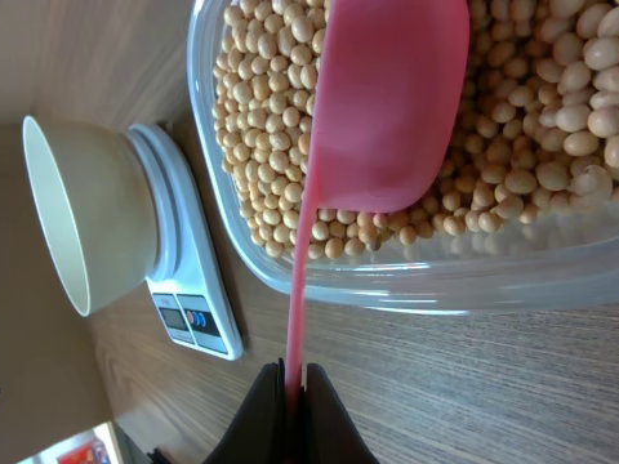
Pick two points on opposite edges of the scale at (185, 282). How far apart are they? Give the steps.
Physical span ≈ 21.1 cm
Opposite edges: (139, 125), (206, 352)
Span in pixels = sqrt((206 - 139)^2 + (352 - 125)^2) = 237 px
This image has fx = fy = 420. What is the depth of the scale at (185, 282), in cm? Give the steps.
Depth = focal length * physical span / span in pixels = 420 * 21.1 / 237 = 37.4 cm
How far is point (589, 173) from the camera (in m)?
0.096
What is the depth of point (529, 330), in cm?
15.7
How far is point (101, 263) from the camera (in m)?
0.295
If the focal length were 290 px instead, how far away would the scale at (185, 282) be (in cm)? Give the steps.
Depth = focal length * physical span / span in pixels = 290 * 21.1 / 237 = 25.8 cm
